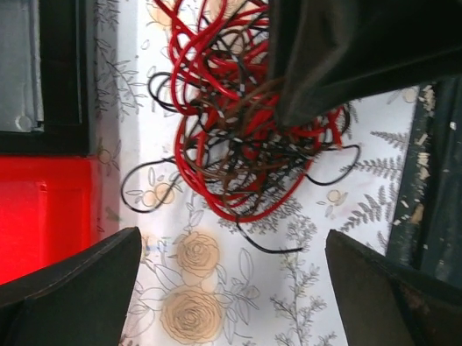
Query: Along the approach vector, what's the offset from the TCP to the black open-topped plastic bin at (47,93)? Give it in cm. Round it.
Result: 6 centimeters
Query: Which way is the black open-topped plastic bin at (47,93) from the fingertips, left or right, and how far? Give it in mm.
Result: left by 87 millimeters
